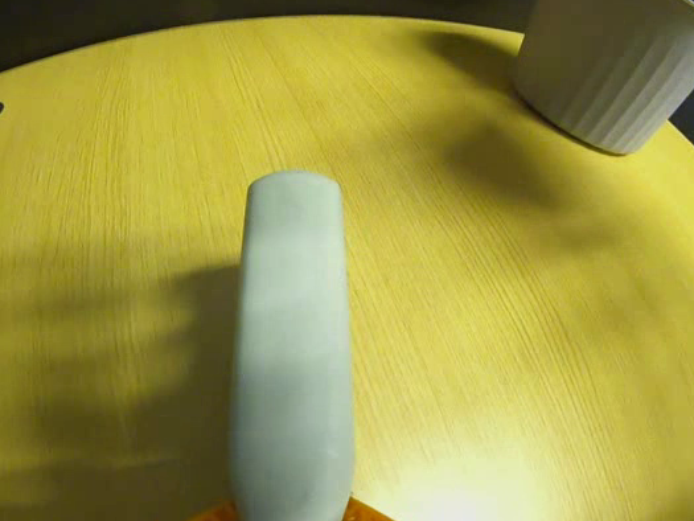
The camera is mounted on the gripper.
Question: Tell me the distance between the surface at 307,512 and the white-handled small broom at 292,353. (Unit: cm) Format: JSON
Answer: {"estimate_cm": 4.7}

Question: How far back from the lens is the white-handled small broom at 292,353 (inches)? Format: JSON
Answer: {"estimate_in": 4.1}

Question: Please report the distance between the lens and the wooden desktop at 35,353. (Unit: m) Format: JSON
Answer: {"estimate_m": 0.177}

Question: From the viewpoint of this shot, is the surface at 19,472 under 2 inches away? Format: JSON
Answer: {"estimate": false}

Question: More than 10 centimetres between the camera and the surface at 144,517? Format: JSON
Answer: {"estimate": true}

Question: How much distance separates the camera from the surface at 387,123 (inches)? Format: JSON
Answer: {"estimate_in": 12.8}

